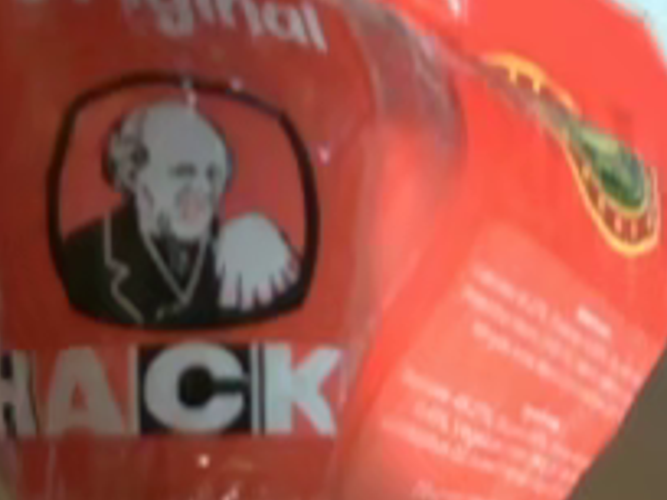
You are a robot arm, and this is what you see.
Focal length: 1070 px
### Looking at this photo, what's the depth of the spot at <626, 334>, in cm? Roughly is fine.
12 cm.

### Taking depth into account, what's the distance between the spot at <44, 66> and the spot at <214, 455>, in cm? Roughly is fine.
3 cm.

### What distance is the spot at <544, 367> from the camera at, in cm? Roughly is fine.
11 cm.

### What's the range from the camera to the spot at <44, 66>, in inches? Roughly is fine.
3 in.

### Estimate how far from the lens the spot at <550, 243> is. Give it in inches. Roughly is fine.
4 in.

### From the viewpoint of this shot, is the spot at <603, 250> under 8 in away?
Yes.

